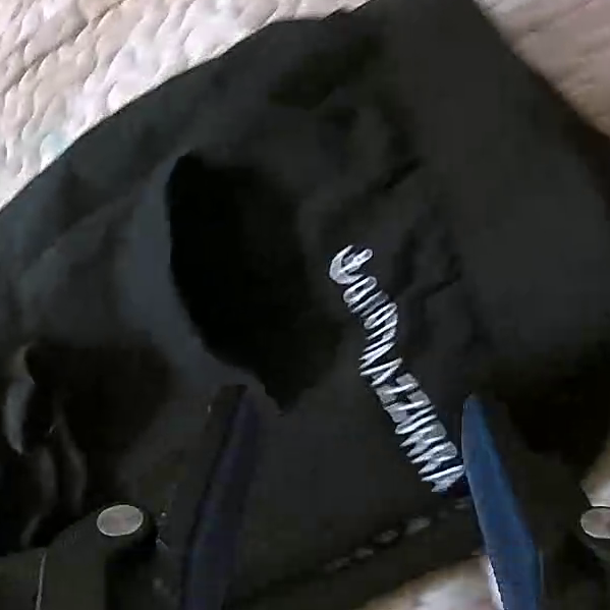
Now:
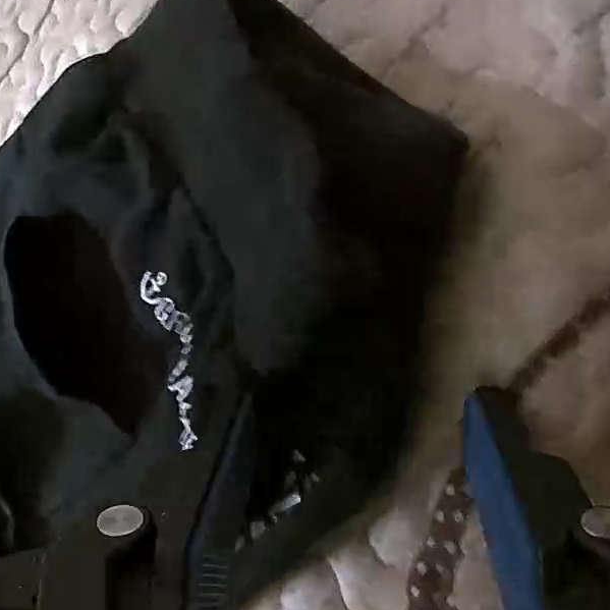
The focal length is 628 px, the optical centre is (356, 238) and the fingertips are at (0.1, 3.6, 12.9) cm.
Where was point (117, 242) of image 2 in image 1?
[311, 209]
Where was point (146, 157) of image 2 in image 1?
[385, 133]
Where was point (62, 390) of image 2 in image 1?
[211, 348]
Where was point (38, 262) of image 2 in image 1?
[207, 207]
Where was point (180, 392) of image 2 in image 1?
[376, 377]
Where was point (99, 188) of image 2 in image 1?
[309, 150]
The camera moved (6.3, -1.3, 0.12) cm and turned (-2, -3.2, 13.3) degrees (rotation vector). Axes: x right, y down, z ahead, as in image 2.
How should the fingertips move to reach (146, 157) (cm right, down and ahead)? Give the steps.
In image 1: (385, 133)
Lens distortion: small
With the camera's turn undone = (385, 133) rotated by (2, 3.2, -13.3) degrees = (392, 102)
Disparity in x = 392 − 146 = 246 px
Pixels from centre = 392 − 356 = 36 px
Depth = (focal length × move right − pixels from centre × move ahead) ÷ disparity = (628 × 6.3 − 36 × 0.12) ÷ 246 = (3956.4 − 4.32) ÷ 246 = 3952.08 ÷ 246 = 16.1 cm
Right of the camera ≈ -5.6 cm
Down from the camera ≈ -2.2 cm
From the fingertips = (right, down, depth) − fingertips = (-5.6, -2.2, 16.1) − (0.1, 3.6, 12.9) = (-5.7, -5.8, 3.2) cm
Between the fingers? no
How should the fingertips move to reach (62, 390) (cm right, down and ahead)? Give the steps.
In image 1: (211, 348)
Lens distortion: too large to triangulate
Depth ≈ 16.1 cm
Right of the camera ≈ -8.4 cm
Down from the camera ≈ 4.3 cm
From the fingertips = (right, down, depth) − fingertips = (-8.4, 4.3, 16.1) − (0.1, 3.6, 12.9) = (-8.5, 0.7, 3.2) cm
Between the fingers? no
